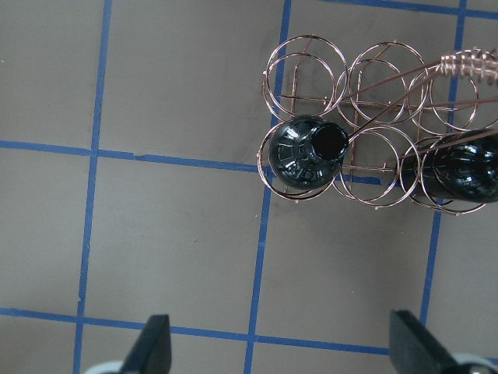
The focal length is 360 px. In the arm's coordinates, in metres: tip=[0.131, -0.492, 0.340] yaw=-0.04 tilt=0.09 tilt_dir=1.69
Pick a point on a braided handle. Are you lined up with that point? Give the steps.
Braided handle: pixel (467, 67)
Going straight down, the gripper lands at: (264, 228)
Gap right in the picture ≈ 0.097 m
Gap up in the picture ≈ 0.117 m
Picture right, in the arm's axes = (cos(yaw), sin(yaw)) = (cos(-0.04), sin(-0.04)) = (0.999, -0.040)
Picture up, in the arm's axes = (-sin(yaw), cos(yaw)) = (0.040, 0.999)
Move = gap right × picture right + gap up × picture up = 0.097 × (0.999, -0.040) + 0.117 × (0.040, 0.999) = (0.102, 0.113) m
New position = tip + move = (0.131, -0.492) + (0.102, 0.113) = (0.233, -0.379) m
Distance to move = √(0.102² + 0.113²) = 0.152 m
Lined up (within 0.02 m)? 0.152 ≥ 0.02, so no
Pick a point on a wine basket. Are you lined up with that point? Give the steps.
Wine basket: pixel (347, 86)
Going straight down, the gripper lands at: (264, 228)
Gap right in the picture ≈ 0.107 m
Gap up in the picture ≈ 0.182 m
Picture right, in the arm's axes = (cos(yaw), sin(yaw)) = (cos(-0.04), sin(-0.04)) = (0.999, -0.040)
Picture up, in the arm's axes = (-sin(yaw), cos(yaw)) = (0.040, 0.999)
Move = gap right × picture right + gap up × picture up = 0.107 × (0.999, -0.040) + 0.182 × (0.040, 0.999) = (0.114, 0.178) m
New position = tip + move = (0.131, -0.492) + (0.114, 0.178) = (0.245, -0.314) m
Distance to move = √(0.114² + 0.178²) = 0.211 m
Lined up (within 0.02 m)? 0.211 ≥ 0.02, so no
